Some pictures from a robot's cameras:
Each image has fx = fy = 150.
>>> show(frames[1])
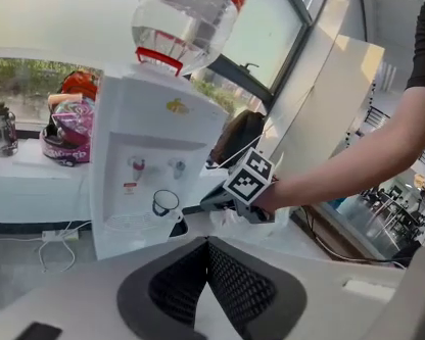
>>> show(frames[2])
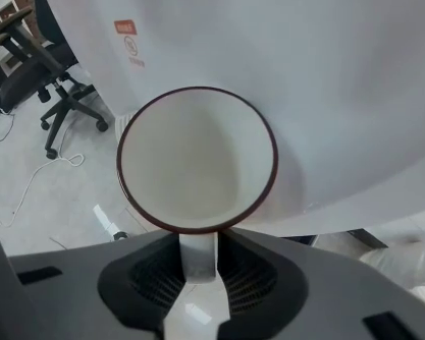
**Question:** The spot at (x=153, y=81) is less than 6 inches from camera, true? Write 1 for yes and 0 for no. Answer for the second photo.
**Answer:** 1

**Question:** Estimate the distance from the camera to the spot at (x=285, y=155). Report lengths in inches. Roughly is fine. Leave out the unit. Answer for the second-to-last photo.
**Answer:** 51

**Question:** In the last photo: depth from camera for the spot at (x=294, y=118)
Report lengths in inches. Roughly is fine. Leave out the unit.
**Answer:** 2

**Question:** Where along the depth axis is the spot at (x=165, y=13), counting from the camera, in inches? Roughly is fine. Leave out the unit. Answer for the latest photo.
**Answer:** 2

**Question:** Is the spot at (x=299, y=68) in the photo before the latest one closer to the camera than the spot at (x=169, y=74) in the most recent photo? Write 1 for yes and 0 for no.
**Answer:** 0

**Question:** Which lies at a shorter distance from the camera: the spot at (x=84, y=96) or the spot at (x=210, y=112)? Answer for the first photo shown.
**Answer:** spot at (x=210, y=112)

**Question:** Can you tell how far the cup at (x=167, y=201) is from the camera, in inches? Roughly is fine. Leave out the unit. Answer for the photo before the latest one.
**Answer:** 19

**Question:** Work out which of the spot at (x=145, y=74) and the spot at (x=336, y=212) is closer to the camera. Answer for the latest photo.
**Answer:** spot at (x=336, y=212)

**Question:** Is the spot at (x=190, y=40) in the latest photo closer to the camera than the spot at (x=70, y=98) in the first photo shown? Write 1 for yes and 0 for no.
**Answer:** 1

